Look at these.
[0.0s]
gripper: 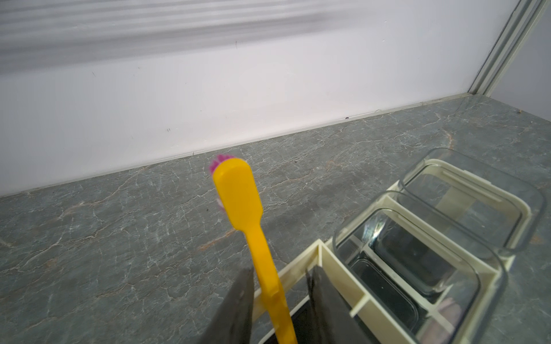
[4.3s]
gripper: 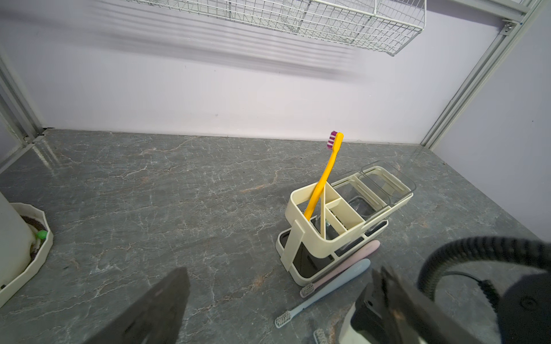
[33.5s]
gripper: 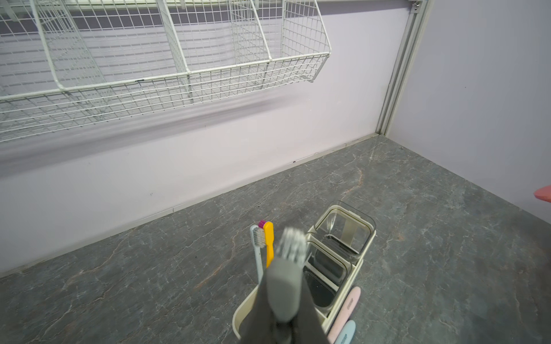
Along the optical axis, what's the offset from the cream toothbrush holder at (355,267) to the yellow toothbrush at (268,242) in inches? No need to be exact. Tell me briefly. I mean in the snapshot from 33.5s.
Around -2 inches, I think.

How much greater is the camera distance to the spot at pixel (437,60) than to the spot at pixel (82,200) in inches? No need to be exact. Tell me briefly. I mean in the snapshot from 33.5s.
It's 6 inches farther away.

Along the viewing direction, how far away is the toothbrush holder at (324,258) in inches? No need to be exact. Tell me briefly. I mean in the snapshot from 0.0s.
About 5 inches from the camera.

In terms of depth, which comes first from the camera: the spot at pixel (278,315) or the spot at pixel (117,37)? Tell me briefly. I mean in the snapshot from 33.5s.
That's the spot at pixel (278,315).

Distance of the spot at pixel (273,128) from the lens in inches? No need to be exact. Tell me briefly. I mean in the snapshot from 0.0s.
About 17 inches from the camera.

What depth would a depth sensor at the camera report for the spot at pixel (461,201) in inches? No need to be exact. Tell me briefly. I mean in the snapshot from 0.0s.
The spot at pixel (461,201) sits about 7 inches away.

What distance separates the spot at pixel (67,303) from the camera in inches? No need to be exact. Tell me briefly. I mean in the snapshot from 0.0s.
Approximately 8 inches.

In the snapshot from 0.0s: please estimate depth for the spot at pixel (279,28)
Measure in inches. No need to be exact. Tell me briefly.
That's 13 inches.

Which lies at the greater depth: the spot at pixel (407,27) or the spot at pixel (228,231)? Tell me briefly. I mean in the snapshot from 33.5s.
That would be the spot at pixel (407,27).

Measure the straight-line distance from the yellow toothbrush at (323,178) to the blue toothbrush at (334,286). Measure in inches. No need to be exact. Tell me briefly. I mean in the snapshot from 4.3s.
Around 6 inches, point to point.

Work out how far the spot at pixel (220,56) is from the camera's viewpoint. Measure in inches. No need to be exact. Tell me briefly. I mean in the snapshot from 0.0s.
Maybe 13 inches.

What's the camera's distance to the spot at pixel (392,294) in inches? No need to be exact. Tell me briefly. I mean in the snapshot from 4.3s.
Around 3 inches.

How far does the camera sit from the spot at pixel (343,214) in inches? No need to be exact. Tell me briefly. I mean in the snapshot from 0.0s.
The camera is 11 inches from the spot at pixel (343,214).

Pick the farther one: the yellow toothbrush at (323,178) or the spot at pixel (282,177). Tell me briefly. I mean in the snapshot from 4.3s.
The spot at pixel (282,177), it's more distant.

